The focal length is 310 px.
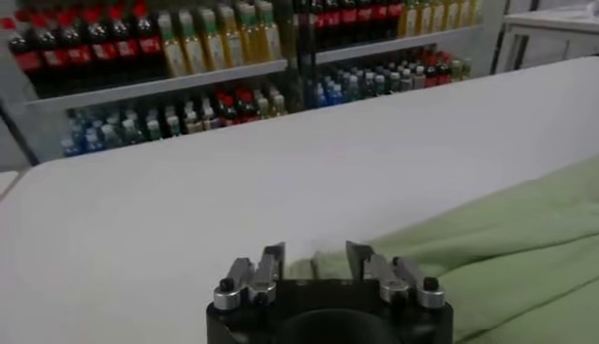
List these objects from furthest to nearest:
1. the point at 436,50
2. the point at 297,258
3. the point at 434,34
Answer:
the point at 436,50 → the point at 434,34 → the point at 297,258

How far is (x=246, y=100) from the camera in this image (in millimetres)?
1257

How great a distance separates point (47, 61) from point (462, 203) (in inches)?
49.13

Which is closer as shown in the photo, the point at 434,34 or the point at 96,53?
the point at 96,53

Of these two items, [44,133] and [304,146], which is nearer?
[304,146]

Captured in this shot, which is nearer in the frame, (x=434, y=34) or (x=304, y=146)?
(x=304, y=146)

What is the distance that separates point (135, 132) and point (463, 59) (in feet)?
5.12

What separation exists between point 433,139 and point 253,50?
3.031ft

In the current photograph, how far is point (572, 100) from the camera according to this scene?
1.788 ft

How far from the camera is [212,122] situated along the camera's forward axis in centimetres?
123.6

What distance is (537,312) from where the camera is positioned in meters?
0.23

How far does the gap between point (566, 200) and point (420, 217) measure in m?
0.17

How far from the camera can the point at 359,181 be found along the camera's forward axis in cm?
39.1

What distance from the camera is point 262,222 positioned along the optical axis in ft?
1.11

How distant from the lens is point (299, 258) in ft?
0.96

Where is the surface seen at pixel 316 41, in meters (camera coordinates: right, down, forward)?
(0.069, -0.549, 1.248)

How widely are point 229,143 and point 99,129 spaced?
1.00 metres

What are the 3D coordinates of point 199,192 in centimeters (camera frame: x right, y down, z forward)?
(-12.7, 1.9, 39.2)

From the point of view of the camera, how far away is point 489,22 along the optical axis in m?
1.44

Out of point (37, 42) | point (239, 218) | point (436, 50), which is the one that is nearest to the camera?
point (239, 218)

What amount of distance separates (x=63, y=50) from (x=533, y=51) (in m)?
2.94

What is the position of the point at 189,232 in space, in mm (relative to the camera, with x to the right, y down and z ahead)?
(-119, 60, 333)

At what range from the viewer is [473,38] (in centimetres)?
153.4
